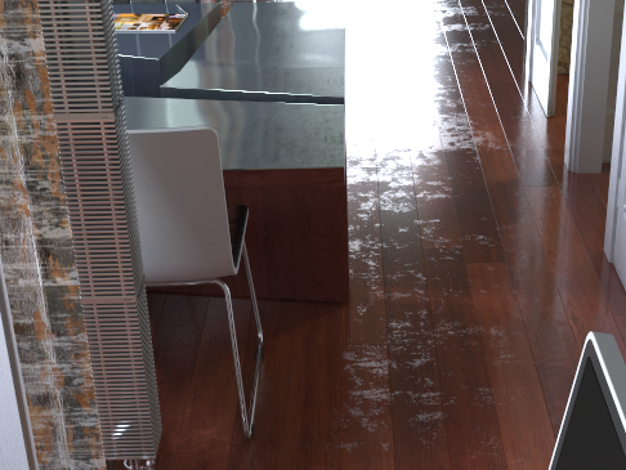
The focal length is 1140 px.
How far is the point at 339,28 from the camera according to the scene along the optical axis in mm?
4197

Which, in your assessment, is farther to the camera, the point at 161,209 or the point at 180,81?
the point at 180,81

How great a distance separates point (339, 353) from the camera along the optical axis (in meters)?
3.43

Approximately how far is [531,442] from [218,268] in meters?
0.95

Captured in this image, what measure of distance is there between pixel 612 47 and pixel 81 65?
286 cm

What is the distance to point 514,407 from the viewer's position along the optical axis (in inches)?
123

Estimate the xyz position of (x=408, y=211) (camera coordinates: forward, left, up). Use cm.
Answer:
(431, -36, 9)

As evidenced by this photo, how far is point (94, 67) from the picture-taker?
213 cm

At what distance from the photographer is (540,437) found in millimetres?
3009

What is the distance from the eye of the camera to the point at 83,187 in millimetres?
2242

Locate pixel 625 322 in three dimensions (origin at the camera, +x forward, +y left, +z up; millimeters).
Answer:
(3518, -979, -275)

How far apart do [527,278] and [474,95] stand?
6.09 ft

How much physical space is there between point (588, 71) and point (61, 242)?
2676 mm

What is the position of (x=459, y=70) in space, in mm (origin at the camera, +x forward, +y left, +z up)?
(5825, -752, 847)

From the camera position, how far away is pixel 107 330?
94.2 inches

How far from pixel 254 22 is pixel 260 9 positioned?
0.18 meters

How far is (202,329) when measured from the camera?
11.8ft

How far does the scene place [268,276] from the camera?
3706 millimetres

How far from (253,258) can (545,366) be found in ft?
3.28

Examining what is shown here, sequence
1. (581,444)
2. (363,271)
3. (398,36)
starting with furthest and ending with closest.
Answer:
(398,36) → (363,271) → (581,444)

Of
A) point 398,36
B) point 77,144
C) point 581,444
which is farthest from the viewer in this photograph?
point 398,36

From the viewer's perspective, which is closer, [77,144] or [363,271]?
[77,144]

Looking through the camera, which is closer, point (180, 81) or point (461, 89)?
point (180, 81)
